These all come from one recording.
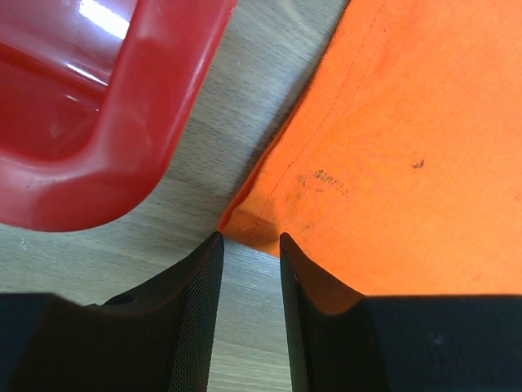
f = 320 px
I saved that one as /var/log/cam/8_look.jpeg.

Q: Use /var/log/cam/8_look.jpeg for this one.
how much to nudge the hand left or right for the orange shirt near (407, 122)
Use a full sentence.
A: Relative to the jaws, the side-to-side position of the orange shirt near (407, 122) is 7.6 cm to the right.
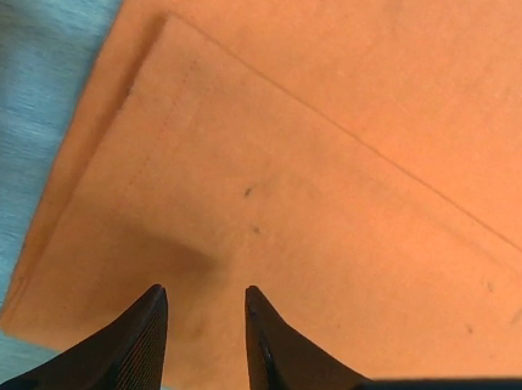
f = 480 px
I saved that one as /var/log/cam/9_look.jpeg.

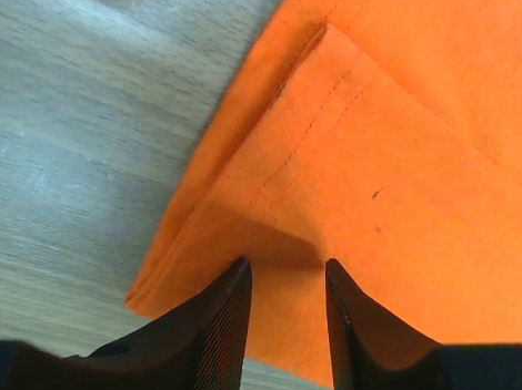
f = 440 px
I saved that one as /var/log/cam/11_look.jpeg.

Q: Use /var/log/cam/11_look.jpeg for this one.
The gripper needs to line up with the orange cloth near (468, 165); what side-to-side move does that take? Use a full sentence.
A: The side-to-side move that centers the gripper on the orange cloth near (468, 165) is 6.6 cm to the right.
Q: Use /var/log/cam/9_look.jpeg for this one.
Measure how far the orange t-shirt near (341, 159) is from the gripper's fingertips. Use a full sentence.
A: The orange t-shirt near (341, 159) lies roughly 6.8 cm from the fingertips.
